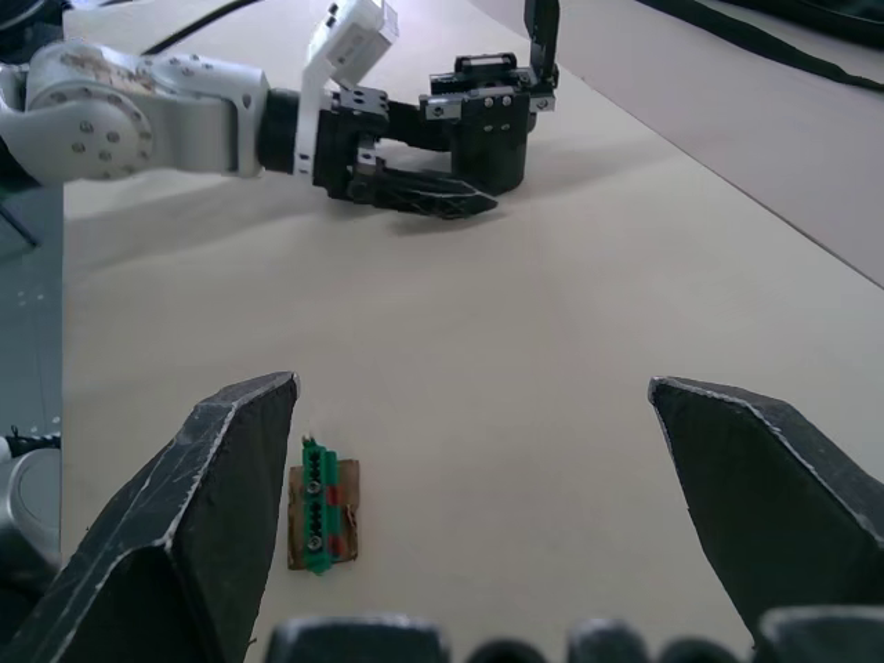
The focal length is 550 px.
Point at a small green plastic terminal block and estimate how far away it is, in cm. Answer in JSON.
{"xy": [323, 542], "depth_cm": 18.9}
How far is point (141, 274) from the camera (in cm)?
30.6
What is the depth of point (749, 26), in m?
0.46
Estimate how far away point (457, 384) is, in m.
0.25
